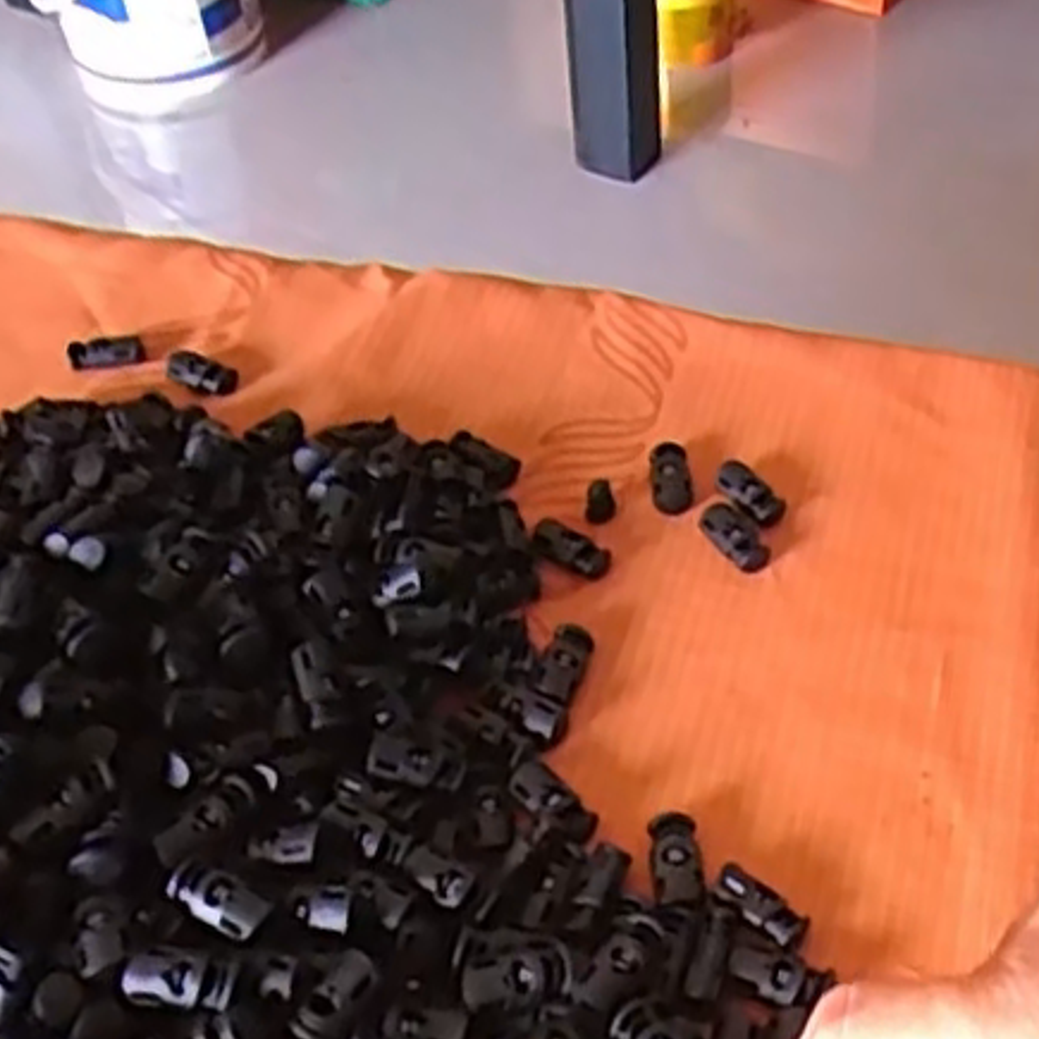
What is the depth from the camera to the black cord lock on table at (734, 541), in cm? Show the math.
Edges: (706, 505), (765, 566)
True span parallel to the image plane ~ 2.9 cm
Span in pixels = sqrt((765 - 706)**2 + (566 - 505)**2) = 85 px
Focal length ~ 1350 px
Distance from the camera = focal length * true span / span in pixels = 1350 * 2.9 / 85 = 46.1 cm
